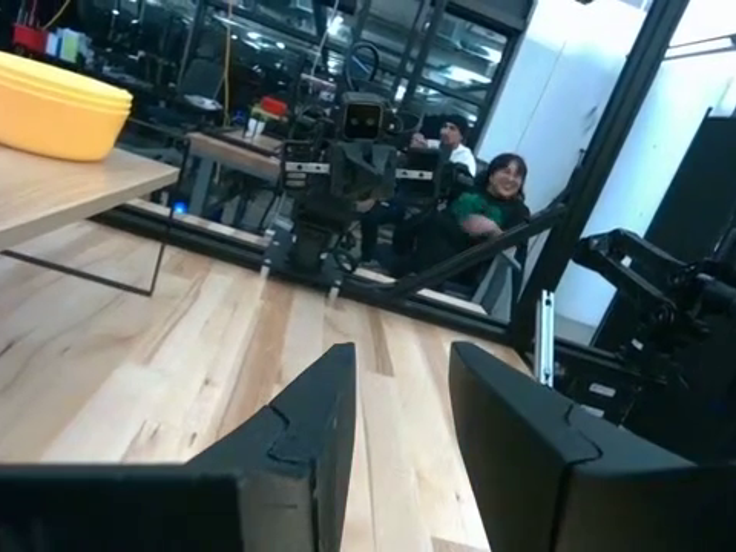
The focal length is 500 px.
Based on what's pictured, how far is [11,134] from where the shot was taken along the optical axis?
36.3 cm

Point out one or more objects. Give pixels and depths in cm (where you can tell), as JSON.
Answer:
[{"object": "yellow bowl", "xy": [43, 105], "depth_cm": 35.6}, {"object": "table", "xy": [313, 361]}]

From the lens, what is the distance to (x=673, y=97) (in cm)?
358.5

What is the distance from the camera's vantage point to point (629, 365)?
85.4 cm

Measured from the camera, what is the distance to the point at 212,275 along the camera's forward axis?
2.199 feet

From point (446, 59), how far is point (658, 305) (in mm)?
3637

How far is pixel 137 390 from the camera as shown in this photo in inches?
15.39

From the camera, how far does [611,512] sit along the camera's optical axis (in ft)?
0.168

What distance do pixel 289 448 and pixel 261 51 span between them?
166.65 inches

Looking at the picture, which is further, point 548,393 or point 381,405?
point 381,405

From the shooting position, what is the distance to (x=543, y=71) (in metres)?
3.918

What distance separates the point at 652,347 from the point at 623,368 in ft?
0.196

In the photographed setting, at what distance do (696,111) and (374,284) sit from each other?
3815mm

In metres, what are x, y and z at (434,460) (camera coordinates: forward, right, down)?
(0.438, 0.059, 0.164)

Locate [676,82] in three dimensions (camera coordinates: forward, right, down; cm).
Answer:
(357.9, 222.2, -139.6)

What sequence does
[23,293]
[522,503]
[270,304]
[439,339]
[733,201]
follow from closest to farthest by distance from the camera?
[522,503] < [23,293] < [270,304] < [439,339] < [733,201]

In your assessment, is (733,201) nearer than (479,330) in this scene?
No

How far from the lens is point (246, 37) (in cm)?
380.7
